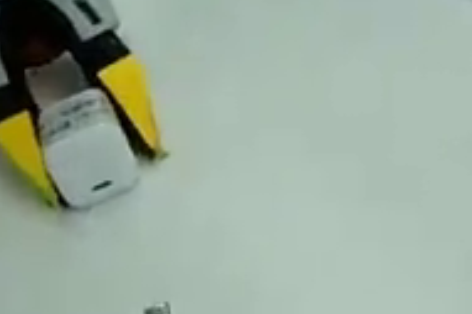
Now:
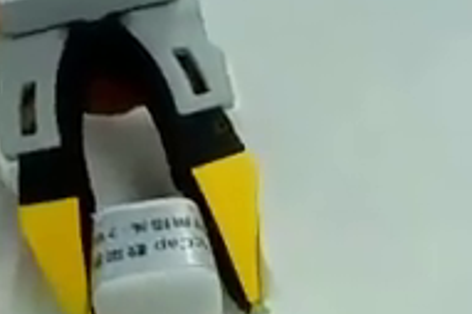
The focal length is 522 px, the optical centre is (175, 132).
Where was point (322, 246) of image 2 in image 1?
[249, 106]
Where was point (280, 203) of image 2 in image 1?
[212, 85]
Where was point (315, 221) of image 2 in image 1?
[241, 90]
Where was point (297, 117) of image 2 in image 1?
[218, 17]
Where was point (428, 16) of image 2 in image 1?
out of view
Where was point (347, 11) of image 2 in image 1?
out of view
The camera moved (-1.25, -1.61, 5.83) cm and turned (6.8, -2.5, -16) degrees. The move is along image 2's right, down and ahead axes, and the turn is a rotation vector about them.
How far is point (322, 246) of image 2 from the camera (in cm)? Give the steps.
In image 1: (249, 106)
Lens distortion: too large to triangulate
Depth by eye ≈ 20.1 cm
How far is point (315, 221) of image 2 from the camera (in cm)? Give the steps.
In image 1: (241, 90)
Lens distortion: too large to triangulate
Depth by eye ≈ 21.7 cm
